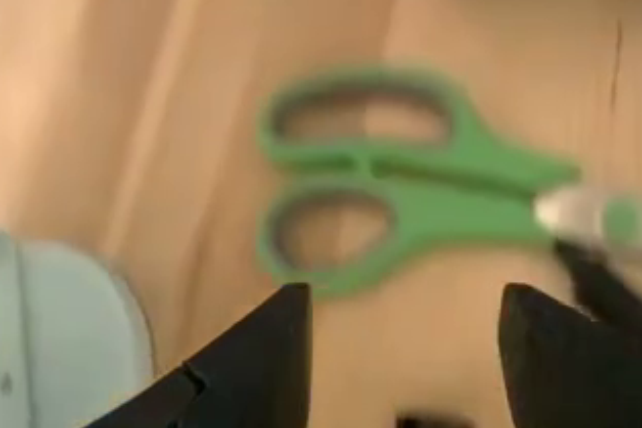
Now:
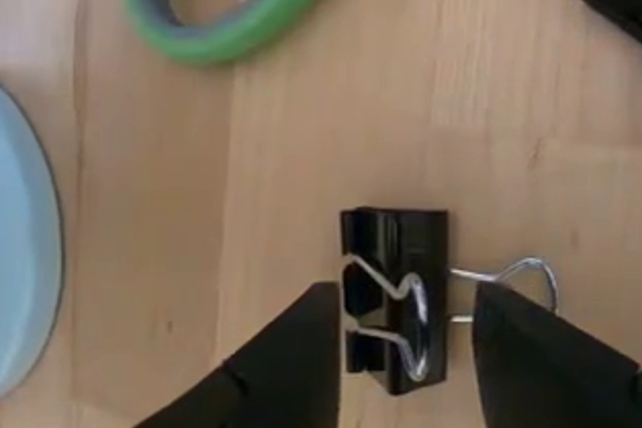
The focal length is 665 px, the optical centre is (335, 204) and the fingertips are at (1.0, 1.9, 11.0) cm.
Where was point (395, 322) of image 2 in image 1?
out of view
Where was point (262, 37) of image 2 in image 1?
[352, 284]
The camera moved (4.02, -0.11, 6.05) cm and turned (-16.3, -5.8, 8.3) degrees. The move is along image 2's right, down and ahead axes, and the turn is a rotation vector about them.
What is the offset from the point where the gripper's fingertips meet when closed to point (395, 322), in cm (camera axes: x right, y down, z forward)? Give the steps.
Match in image 1: out of view, so can't triangulate
Depth by eye ≈ 11.7 cm
Right of the camera = (x - centre x) × depth / focal length = (395 - 335) × 11.7 / 665 = 1.1 cm
Down from the camera = (y - centre y) × depth / focal length = (322 - 204) × 11.7 / 665 = 2.1 cm
Offset = (right, down, depth) - fingertips = (1.1, 2.1, 11.7) - (1.0, 1.9, 11.0) = (0.1, 0.2, 0.7) cm
Between the fingers? maybe
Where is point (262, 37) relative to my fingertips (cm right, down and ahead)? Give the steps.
Match in image 1: (352, 284)
Lens distortion: small
Corrected for the turn = (352, 284) rotated by (16.3, 5.8, -8.3) degrees = (418, 85)
Parallax in x = 418 - 262 = 156 px
Pixels from centre = 418 - 335 = 83 px
Depth = (focal length × move right - pixels from centre × move ahead) / parallax = (665 × 4.02 - 83 × 6.05) / 156 = (2673.3 - 502.15) / 156 = 2171.15 / 156 = 13.9 cm
Right of the camera = (x - centre x) × depth / focal length = (262 - 335) × 13.9 / 665 = -1.5 cm
Down from the camera = (y - centre y) × depth / focal length = (37 - 204) × 13.9 / 665 = -3.5 cm
Offset = (right, down, depth) - fingertips = (-1.5, -3.5, 13.9) - (1.0, 1.9, 11.0) = (-2.5, -5.4, 2.9) cm
Between the fingers? no
